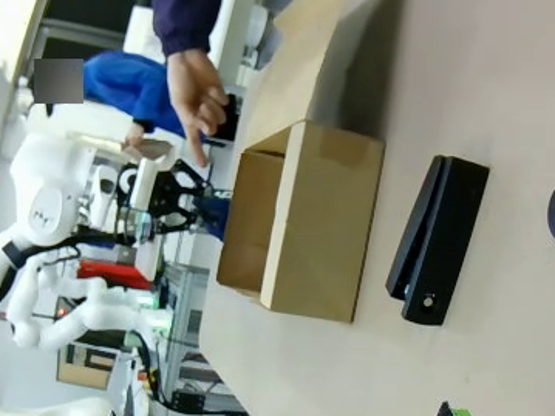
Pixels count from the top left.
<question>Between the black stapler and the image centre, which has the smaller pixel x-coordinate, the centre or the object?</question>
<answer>the centre</answer>
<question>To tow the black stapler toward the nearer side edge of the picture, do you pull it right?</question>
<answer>yes</answer>
